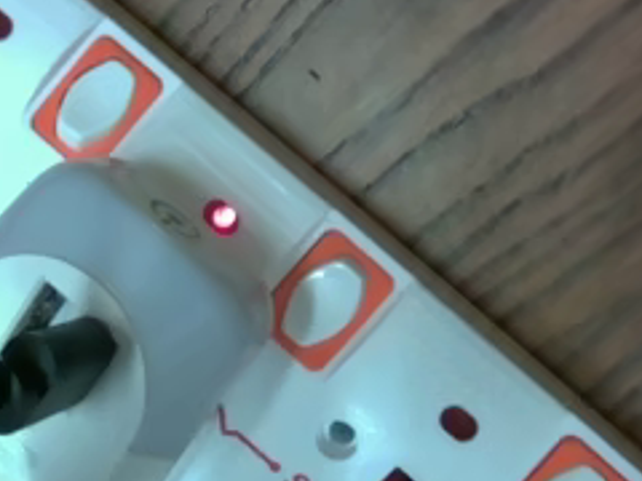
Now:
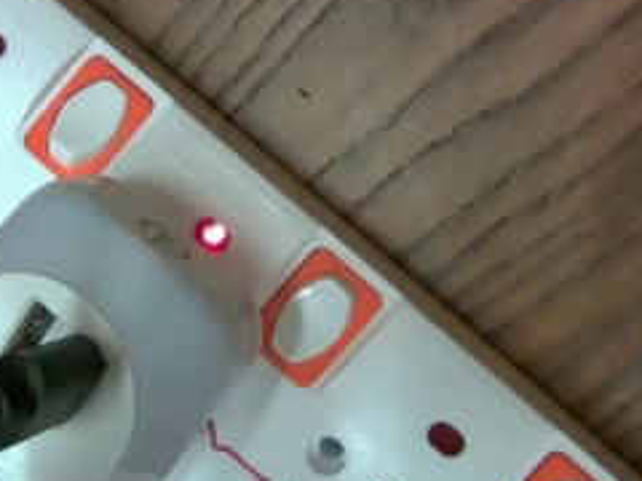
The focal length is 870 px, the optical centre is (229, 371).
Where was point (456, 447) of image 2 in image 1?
[469, 431]
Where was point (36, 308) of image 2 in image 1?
[45, 290]
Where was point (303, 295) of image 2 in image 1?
[314, 277]
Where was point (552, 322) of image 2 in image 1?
[565, 305]
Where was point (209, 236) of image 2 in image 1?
[220, 219]
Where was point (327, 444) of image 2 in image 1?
[338, 429]
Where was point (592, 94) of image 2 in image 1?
[607, 74]
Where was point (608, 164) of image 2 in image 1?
[623, 145]
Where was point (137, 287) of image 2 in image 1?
[148, 268]
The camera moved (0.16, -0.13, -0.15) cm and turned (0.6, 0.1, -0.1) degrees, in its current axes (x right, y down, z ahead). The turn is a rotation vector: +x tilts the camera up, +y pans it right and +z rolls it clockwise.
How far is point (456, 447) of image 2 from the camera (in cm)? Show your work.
In image 1: (469, 431)
Lens distortion: small
Without the rotation = (469, 431) rotated by (-0.6, -0.1, 0.1) degrees = (467, 441)
Shift in x = 467 − 456 = 11 px
Pixels from centre = 467 − 229 = 238 px
Depth = (focal length × move right − pixels from centre × move ahead) ÷ shift = (870 × 0.16 − 238 × (-0.15)) ÷ 11 = (139.2 − (-35.7)) ÷ 11 = 174.9 ÷ 11 = 15.9 cm
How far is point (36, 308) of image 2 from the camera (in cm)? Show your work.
In image 1: (45, 290)
Lens distortion: small
Without the rotation = (45, 290) rotated by (-0.6, -0.1, 0.1) degrees = (44, 299)
Shift in y = 299 − 308 = -9 px, too small to triangulate
Estimated depth ≈ 13.1 cm
